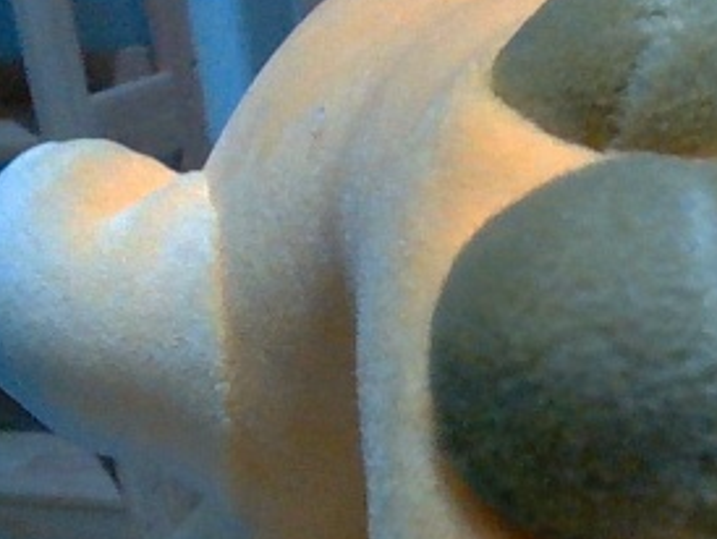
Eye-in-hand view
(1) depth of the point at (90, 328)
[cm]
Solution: I'd say 14 cm.
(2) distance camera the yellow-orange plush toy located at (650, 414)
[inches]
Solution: Somewhere near 2 in.
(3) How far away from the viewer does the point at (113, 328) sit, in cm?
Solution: About 14 cm from the camera.
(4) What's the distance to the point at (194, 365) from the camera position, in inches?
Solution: Roughly 5 in from the viewpoint.
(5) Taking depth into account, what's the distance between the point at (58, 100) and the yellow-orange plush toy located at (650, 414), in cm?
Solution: They're about 101 cm apart.
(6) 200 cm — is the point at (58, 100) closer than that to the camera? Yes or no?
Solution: Yes
